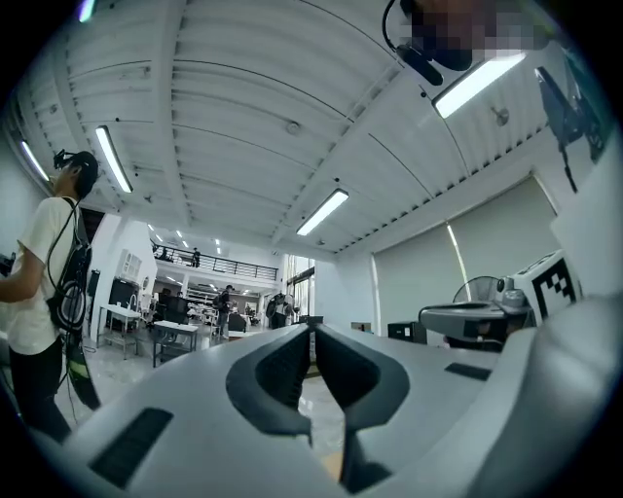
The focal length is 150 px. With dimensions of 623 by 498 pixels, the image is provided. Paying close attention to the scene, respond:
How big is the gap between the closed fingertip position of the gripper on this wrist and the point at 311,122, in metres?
1.738

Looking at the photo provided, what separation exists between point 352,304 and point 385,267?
1.221 metres

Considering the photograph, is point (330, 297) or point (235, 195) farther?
point (330, 297)

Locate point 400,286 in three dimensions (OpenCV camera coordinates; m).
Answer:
(1.864, 0.765, 2.683)

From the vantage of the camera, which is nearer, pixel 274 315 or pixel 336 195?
pixel 336 195

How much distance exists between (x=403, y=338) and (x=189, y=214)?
4278 mm

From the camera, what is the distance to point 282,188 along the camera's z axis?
82.33 inches

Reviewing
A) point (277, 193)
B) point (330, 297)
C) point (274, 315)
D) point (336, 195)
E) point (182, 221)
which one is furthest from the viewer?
point (330, 297)

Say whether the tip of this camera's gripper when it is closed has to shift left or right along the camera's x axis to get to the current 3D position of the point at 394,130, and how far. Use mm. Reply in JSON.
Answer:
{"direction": "right", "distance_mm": 909}

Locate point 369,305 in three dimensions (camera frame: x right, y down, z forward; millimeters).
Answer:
(1339, 1275, 3038)

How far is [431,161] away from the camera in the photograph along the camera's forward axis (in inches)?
56.66

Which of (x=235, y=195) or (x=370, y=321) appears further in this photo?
(x=370, y=321)

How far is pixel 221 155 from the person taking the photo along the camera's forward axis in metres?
1.499

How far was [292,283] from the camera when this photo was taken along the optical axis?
5.844 m

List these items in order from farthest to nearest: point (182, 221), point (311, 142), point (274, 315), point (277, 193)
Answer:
point (274, 315), point (182, 221), point (277, 193), point (311, 142)

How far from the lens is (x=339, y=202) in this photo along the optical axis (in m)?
1.850

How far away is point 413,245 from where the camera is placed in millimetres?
2621

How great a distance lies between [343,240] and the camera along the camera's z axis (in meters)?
3.626

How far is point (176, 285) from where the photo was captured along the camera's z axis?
15.585 feet

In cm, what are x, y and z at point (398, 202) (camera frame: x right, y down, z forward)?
(154.3, -81.0, 225.7)

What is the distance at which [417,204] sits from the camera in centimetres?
224.9

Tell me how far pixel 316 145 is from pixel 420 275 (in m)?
2.789

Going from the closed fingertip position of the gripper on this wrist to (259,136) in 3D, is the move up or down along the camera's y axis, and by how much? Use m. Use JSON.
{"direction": "up", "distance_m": 1.303}

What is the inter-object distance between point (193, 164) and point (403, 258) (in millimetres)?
4033

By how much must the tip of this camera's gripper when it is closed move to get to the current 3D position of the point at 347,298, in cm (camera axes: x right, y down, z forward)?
(96.9, 123.1, 356.2)

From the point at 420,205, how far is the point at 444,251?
93.7 centimetres

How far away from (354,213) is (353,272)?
167.6 cm
